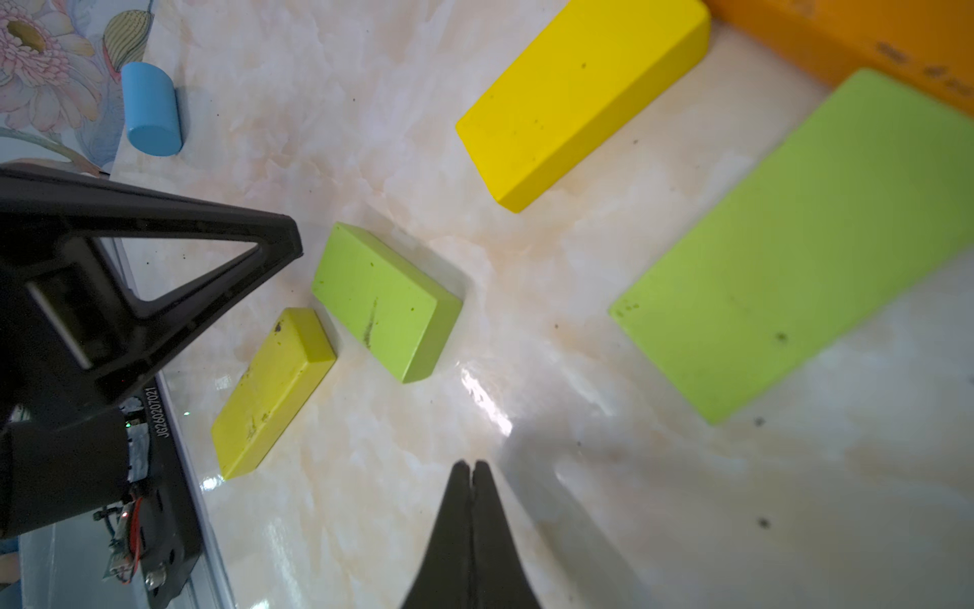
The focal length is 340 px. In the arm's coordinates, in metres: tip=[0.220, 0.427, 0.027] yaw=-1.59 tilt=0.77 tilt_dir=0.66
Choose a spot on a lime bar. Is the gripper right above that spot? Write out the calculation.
Lime bar: pixel (850, 212)
Spot straight below the gripper: (503, 471)
Gap right in the picture ≈ 0.077 m
Gap up in the picture ≈ 0.061 m
Picture right, in the arm's axes = (cos(yaw), sin(yaw)) = (cos(-1.59), sin(-1.59)) = (-0.019, -1.000)
Picture up, in the arm's axes = (-sin(yaw), cos(yaw)) = (1.000, -0.019)
Move = gap right × picture right + gap up × picture up = 0.077 × (-0.019, -1.000) + 0.061 × (1.000, -0.019) = (0.060, -0.078) m
Target = tip + move = (0.220, 0.427) + (0.060, -0.078) = (0.280, 0.349) m
Distance to move = √(0.060² + (-0.078)²) = 0.098 m
Lined up (within 0.02 m)? 0.098 ≥ 0.02, so no
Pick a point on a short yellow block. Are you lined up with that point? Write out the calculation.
Short yellow block: pixel (614, 49)
Spot straight below the gripper: (503, 471)
Gap right in the picture ≈ 0.039 m
Gap up in the picture ≈ 0.106 m
Picture right, in the arm's axes = (cos(yaw), sin(yaw)) = (cos(-1.59), sin(-1.59)) = (-0.019, -1.000)
Picture up, in the arm's axes = (-sin(yaw), cos(yaw)) = (1.000, -0.019)
Move = gap right × picture right + gap up × picture up = 0.039 × (-0.019, -1.000) + 0.106 × (1.000, -0.019) = (0.105, -0.041) m
Target = tip + move = (0.220, 0.427) + (0.105, -0.041) = (0.325, 0.386) m
Distance to move = √(0.105² + (-0.041)²) = 0.113 m
Lined up (within 0.02 m)? 0.113 ≥ 0.02, so no
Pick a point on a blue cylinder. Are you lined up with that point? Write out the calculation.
Blue cylinder: pixel (153, 136)
Spot straight below the gripper: (503, 471)
Gap right in the picture ≈ -0.266 m
Gap up in the picture ≈ 0.169 m
Picture right, in the arm's axes = (cos(yaw), sin(yaw)) = (cos(-1.59), sin(-1.59)) = (-0.019, -1.000)
Picture up, in the arm's axes = (-sin(yaw), cos(yaw)) = (1.000, -0.019)
Move = gap right × picture right + gap up × picture up = -0.266 × (-0.019, -1.000) + 0.169 × (1.000, -0.019) = (0.174, 0.263) m
Target = tip + move = (0.220, 0.427) + (0.174, 0.263) = (0.394, 0.690) m
Distance to move = √(0.174² + 0.263²) = 0.315 m
Lined up (within 0.02 m)? 0.315 ≥ 0.02, so no
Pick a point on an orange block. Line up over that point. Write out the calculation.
Orange block: pixel (840, 34)
Spot straight below the gripper: (503, 471)
Gap right in the picture ≈ 0.078 m
Gap up in the picture ≈ 0.093 m
Picture right, in the arm's axes = (cos(yaw), sin(yaw)) = (cos(-1.59), sin(-1.59)) = (-0.019, -1.000)
Picture up, in the arm's axes = (-sin(yaw), cos(yaw)) = (1.000, -0.019)
Move = gap right × picture right + gap up × picture up = 0.078 × (-0.019, -1.000) + 0.093 × (1.000, -0.019) = (0.092, -0.080) m
Target = tip + move = (0.220, 0.427) + (0.092, -0.080) = (0.312, 0.347) m
Distance to move = √(0.092² + (-0.080)²) = 0.122 m
Lined up to begin with (within 0.02 m)? 0.122 ≥ 0.02, so no
